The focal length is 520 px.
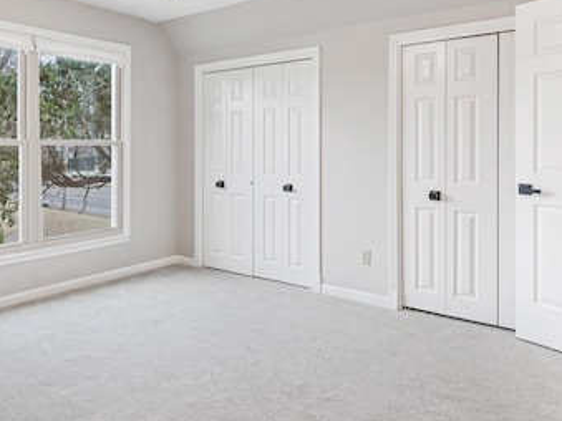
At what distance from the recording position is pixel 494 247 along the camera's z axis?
407cm

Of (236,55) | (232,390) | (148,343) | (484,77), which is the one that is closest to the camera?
(232,390)

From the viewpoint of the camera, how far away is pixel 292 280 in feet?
16.3

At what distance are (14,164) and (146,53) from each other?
1826 mm

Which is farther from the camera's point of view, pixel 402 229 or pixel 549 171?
pixel 402 229

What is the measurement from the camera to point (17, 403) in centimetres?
244

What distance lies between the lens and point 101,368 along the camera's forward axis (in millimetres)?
2891

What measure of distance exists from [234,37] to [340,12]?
112 centimetres

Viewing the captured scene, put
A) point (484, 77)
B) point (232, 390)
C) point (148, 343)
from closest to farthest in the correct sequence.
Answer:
point (232, 390) < point (148, 343) < point (484, 77)

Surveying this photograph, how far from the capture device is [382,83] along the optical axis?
170 inches

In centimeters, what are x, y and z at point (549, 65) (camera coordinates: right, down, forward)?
(162, -91, 348)

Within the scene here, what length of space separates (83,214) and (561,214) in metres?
3.65

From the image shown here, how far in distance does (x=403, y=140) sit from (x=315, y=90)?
0.88 meters

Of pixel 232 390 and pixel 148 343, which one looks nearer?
pixel 232 390

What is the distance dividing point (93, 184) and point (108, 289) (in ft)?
3.26

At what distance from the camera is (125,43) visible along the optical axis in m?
4.69

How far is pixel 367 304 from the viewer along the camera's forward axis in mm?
4523

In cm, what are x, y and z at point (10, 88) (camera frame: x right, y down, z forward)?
(-218, -98, 381)

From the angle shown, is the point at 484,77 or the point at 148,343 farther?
the point at 484,77

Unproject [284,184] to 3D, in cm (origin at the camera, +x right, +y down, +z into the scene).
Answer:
(1, -25, 492)

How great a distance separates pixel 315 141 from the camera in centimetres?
468

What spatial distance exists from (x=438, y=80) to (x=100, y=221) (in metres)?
3.17

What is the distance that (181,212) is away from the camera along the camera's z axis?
553 cm
